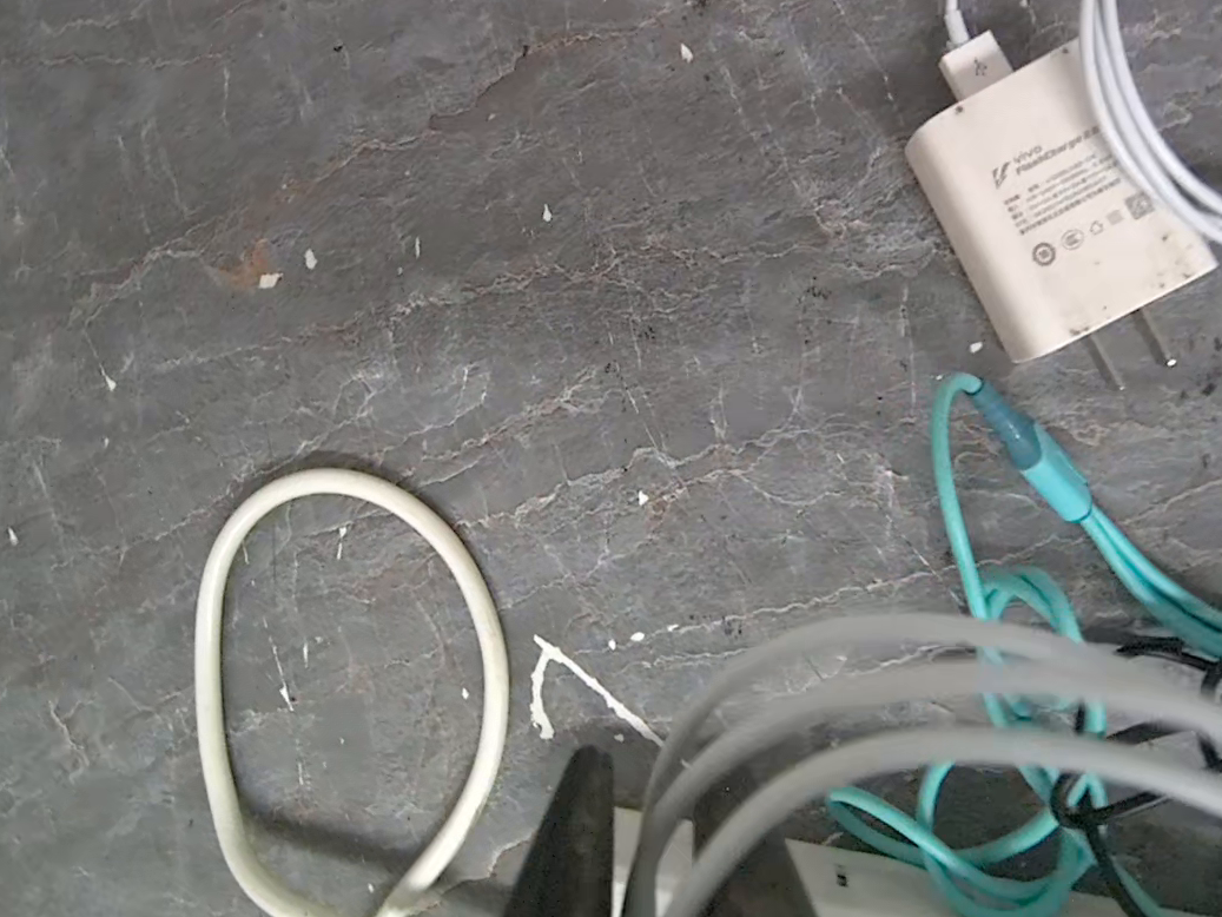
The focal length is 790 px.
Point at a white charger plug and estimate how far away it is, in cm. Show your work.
Pixel: (1074, 251)
Opposite edges: (947, 53), (1119, 318)
Size in the image = √((1119 - 947)² + (318 - 53)²) = 316 px
Actual size ≈ 7.3 cm
Depth = focal length × actual size / size in the image = 790 × 7.3 / 316 = 18.2 cm
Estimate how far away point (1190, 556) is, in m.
0.20
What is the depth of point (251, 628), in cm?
22.9
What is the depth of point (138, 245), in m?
0.24
